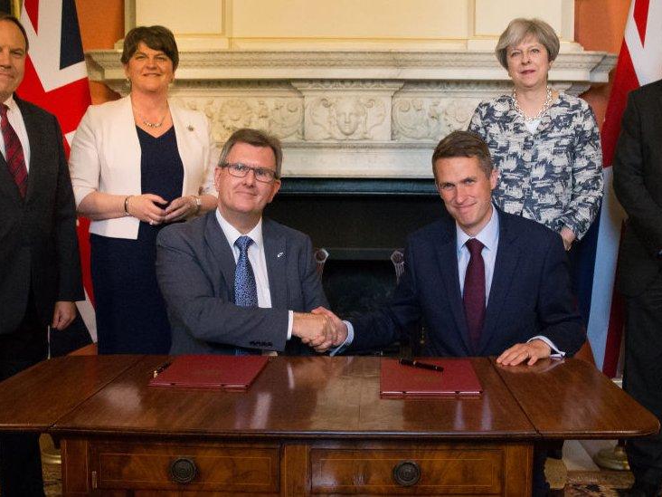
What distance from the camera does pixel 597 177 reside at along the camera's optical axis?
3.03 metres

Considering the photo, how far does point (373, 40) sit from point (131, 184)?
1681 mm

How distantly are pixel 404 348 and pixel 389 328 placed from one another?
492mm

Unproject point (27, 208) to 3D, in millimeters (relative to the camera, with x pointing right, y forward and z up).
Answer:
(-962, 2538, 126)

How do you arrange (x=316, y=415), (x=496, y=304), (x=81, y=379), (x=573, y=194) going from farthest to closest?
1. (x=573, y=194)
2. (x=496, y=304)
3. (x=81, y=379)
4. (x=316, y=415)

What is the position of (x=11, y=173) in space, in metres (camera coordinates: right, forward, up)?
(-1.01, 2.52, 0.24)

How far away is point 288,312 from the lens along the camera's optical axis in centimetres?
220

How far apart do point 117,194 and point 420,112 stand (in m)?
1.77

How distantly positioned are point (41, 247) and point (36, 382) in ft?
2.76

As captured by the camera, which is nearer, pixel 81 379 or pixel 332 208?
pixel 81 379

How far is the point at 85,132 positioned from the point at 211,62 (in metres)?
1.18

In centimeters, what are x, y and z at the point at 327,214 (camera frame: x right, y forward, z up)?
(-2, 434, 19)

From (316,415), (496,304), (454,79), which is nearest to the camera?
(316,415)

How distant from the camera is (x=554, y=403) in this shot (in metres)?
1.66

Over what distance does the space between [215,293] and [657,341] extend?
1792 mm

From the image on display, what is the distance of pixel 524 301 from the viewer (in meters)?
2.25

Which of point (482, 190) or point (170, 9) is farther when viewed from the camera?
point (170, 9)

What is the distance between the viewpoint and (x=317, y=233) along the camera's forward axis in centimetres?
432

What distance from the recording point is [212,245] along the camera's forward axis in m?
2.33

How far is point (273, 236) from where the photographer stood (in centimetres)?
244

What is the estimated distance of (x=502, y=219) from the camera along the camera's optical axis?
7.71ft

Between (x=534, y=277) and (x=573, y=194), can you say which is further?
(x=573, y=194)

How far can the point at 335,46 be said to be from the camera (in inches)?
159
